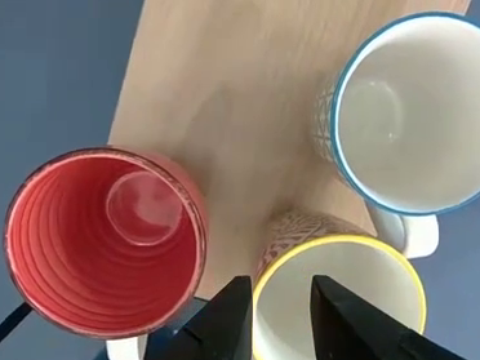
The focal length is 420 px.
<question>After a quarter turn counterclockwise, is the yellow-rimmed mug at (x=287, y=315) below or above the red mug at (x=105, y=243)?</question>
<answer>Above.</answer>
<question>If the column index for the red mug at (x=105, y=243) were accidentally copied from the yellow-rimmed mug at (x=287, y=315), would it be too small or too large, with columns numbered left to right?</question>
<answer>Too large.</answer>
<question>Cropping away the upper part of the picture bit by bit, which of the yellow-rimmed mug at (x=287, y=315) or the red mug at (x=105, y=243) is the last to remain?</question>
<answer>The yellow-rimmed mug.</answer>
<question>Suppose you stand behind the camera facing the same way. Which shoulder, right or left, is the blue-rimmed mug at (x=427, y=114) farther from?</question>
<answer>Left.</answer>
